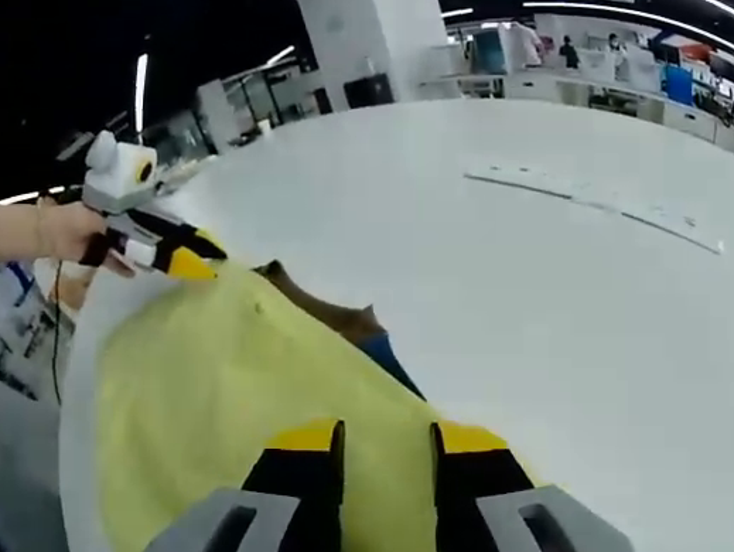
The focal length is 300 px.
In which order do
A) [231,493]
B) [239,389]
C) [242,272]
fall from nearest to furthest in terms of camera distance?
[231,493]
[239,389]
[242,272]

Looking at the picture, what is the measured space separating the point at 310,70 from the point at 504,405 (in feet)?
12.365

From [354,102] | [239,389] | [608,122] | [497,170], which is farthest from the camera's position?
[354,102]

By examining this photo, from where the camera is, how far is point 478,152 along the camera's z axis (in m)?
0.364

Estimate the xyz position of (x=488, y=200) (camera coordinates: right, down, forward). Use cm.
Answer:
(11.2, -7.2, 25.7)

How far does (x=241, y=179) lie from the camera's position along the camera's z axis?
2.148 feet

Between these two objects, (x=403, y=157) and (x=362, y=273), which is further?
(x=403, y=157)

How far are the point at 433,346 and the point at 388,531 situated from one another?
0.319ft

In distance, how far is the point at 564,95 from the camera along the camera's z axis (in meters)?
1.588

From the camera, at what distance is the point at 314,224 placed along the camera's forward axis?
1.027 feet

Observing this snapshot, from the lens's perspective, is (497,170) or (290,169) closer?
(497,170)

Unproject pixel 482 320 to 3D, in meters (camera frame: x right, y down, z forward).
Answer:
(0.064, 0.025, 0.157)

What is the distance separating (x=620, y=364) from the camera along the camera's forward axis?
0.105m

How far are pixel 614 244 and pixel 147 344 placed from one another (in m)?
0.401

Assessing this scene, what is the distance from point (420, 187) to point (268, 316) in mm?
210

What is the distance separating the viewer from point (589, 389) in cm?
10.4

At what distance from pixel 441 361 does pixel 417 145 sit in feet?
1.329

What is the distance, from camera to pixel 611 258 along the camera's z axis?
0.519ft

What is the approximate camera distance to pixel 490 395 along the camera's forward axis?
0.400 feet

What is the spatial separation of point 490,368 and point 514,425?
0.107 feet

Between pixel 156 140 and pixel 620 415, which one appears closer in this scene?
pixel 620 415

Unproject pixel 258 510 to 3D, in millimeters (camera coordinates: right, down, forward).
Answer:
(-26, 53, 50)

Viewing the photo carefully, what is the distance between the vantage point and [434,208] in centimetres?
26.9
